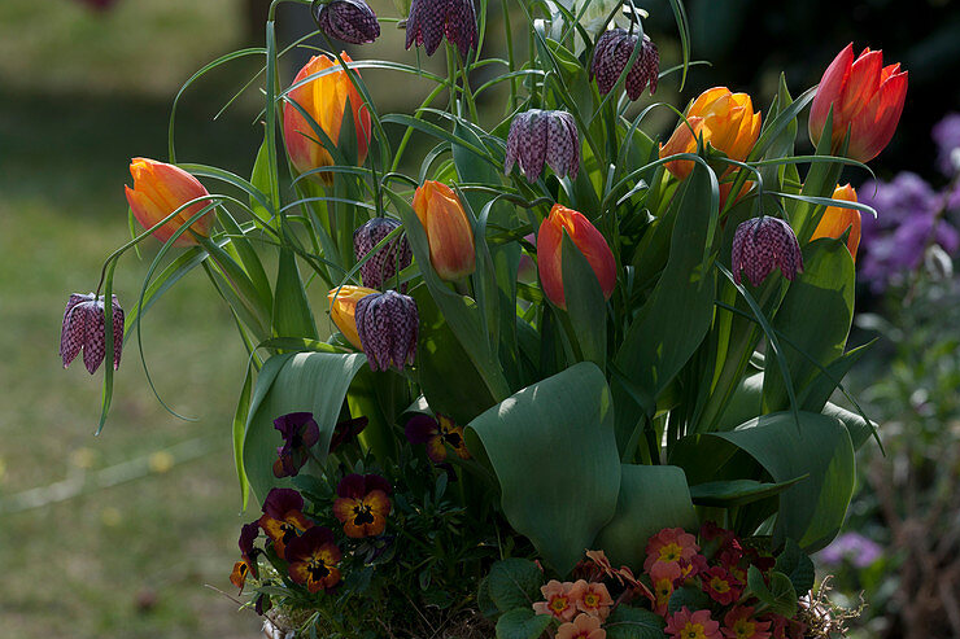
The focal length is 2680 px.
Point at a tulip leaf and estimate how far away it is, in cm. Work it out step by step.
Location: (554, 462)
Endpoints: (548, 379), (562, 572)
Size in pixels = √((562 − 548)² + (572 − 379)²) = 194 px
Real size ≈ 9.0 cm
Distance = focal length × real size ÷ size in pixels = 2680 × 9.0 ÷ 194 = 124.3 cm
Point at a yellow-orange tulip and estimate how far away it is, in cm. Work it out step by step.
Location: (323, 114)
Endpoints: (317, 176), (330, 55)
Size in pixels = √((330 − 317)² + (176 − 55)²) = 122 px
Real size ≈ 6.1 cm
Distance = focal length × real size ÷ size in pixels = 2680 × 6.1 ÷ 122 = 134.0 cm
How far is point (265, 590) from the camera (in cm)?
132.7
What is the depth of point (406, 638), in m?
1.302
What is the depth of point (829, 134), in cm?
129.9
